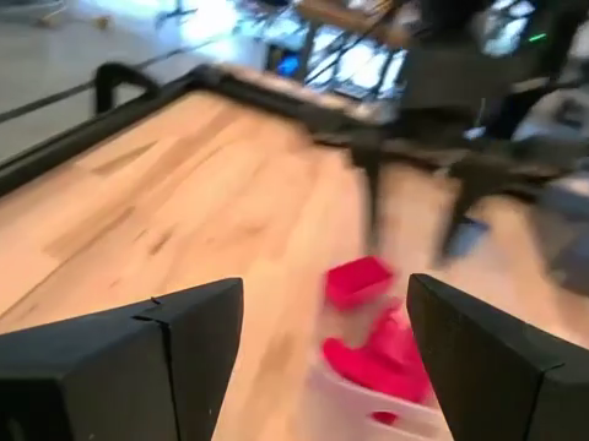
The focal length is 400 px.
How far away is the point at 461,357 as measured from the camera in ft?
0.26

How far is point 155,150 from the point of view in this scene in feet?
1.57

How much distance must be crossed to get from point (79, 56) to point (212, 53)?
3.454ft

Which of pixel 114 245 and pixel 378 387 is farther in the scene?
pixel 114 245

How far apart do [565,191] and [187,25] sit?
398.8 centimetres

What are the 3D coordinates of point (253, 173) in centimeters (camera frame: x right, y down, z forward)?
(-5.1, -5.8, 49.3)

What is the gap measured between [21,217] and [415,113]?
1.091 feet

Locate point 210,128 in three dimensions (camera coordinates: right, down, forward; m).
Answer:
(-0.119, -0.131, 0.562)

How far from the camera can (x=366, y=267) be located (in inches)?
14.08

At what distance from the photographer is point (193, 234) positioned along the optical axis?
1.236 feet

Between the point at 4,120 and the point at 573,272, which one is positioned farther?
the point at 4,120

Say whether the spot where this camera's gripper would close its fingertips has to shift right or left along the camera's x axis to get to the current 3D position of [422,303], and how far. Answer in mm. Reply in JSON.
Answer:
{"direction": "right", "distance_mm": 22}

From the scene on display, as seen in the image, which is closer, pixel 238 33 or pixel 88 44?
pixel 88 44

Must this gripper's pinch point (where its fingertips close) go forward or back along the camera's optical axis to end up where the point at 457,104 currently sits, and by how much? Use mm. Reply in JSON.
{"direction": "forward", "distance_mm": 132}

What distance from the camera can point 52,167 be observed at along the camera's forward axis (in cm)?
40.1

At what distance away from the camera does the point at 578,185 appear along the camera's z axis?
58.9 cm

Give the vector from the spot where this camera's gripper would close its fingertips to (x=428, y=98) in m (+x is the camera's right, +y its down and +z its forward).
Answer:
(0.076, -0.097, 0.141)

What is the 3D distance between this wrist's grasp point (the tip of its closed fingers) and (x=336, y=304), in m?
0.24

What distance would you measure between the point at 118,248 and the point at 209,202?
0.369ft

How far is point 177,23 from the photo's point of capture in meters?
3.83

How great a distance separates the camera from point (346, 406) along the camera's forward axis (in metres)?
0.27

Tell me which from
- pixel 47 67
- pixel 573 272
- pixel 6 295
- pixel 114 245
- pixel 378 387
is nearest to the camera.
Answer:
pixel 378 387

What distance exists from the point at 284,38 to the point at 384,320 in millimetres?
2526

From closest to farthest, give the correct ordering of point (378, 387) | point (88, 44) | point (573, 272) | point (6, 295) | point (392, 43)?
point (378, 387)
point (6, 295)
point (573, 272)
point (392, 43)
point (88, 44)

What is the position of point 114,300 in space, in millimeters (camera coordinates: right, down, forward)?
(-136, 61, 297)

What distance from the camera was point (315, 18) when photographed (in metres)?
1.77

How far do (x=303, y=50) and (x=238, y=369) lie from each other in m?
1.83
